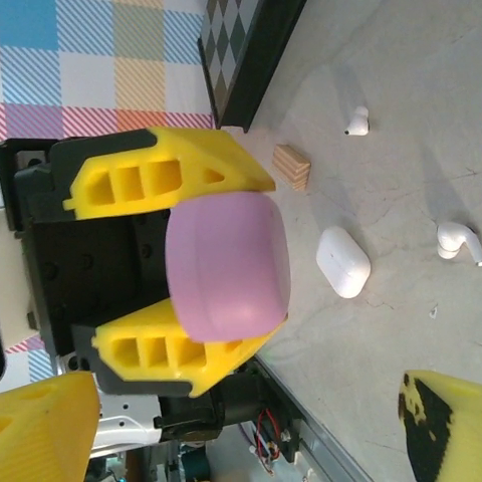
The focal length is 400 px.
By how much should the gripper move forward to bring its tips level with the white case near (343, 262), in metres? Ignoring sideways offset, the white case near (343, 262) is ahead of the fingertips along the tool axis by 0.209 m.
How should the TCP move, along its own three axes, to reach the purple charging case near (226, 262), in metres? Using the gripper's own axes, the move from the fingertips to the purple charging case near (226, 262) is 0.005 m left, 0.024 m up and 0.020 m forward.
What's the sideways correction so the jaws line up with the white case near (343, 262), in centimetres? To line the gripper up with the white case near (343, 262), it needs to move 8.0 cm right.
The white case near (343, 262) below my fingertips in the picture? No.
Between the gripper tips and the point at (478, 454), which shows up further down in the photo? In the photo, the point at (478, 454) appears further down.
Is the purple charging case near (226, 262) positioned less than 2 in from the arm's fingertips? Yes
